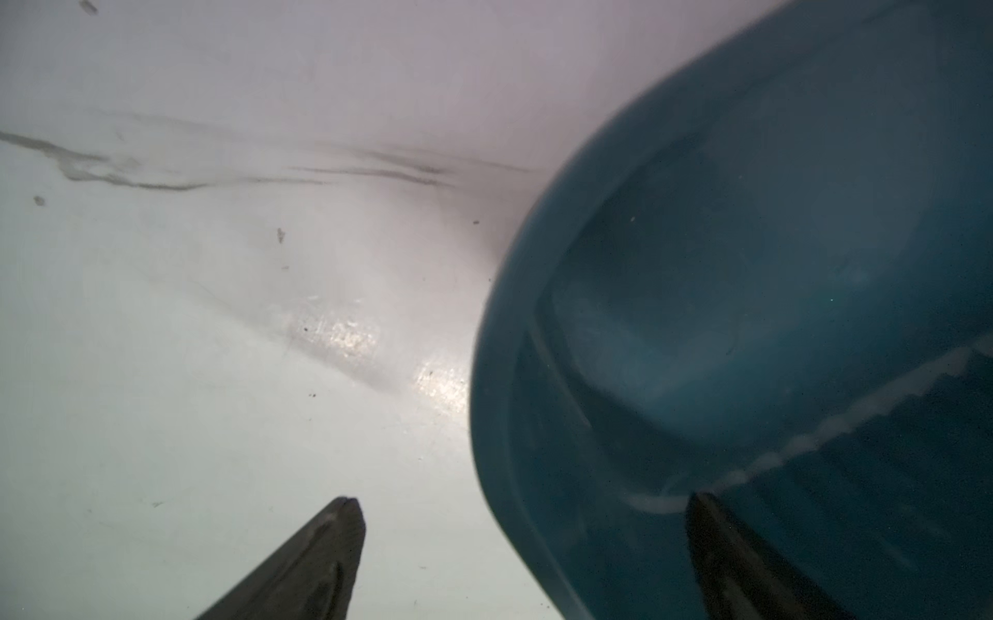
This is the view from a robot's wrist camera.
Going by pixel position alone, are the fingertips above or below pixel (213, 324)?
Below.
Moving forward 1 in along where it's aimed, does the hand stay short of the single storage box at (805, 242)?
Yes.
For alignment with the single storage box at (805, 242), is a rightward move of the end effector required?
Yes.
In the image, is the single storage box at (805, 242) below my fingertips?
No.
